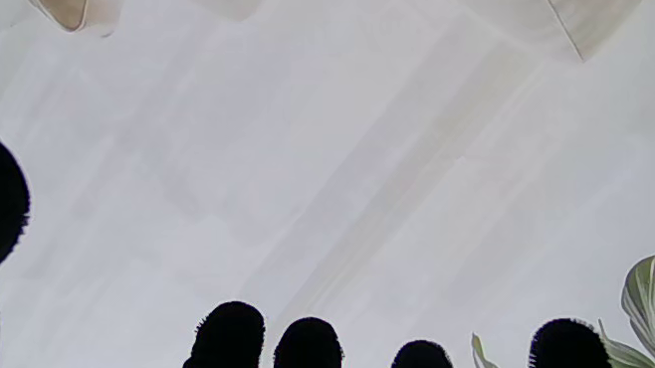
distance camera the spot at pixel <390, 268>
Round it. In this image, the depth of the spot at pixel <390, 268> is roughly 55 cm.
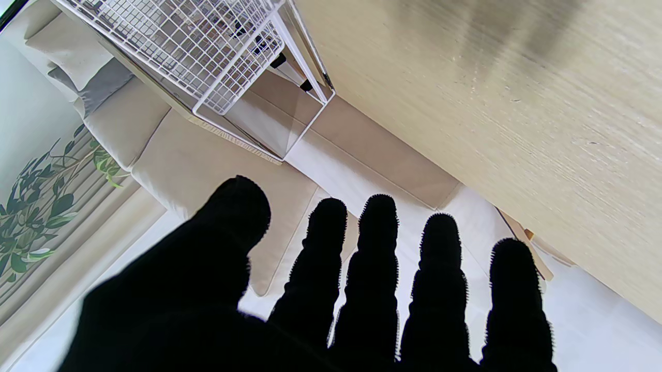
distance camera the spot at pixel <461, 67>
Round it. In this image, the depth of the spot at pixel <461, 67> is roughly 20 cm.
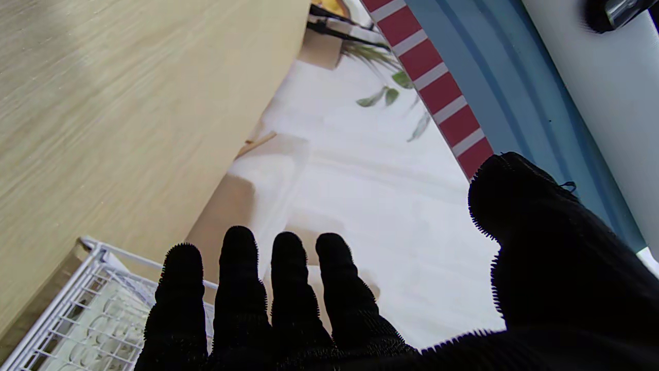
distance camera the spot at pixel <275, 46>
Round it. In this image, the depth of the spot at pixel <275, 46> is roughly 61 cm.
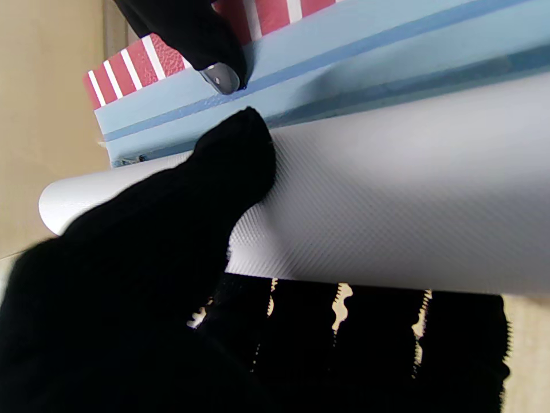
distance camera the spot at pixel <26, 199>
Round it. In this image, the depth of the spot at pixel <26, 199> is roughly 44 cm.
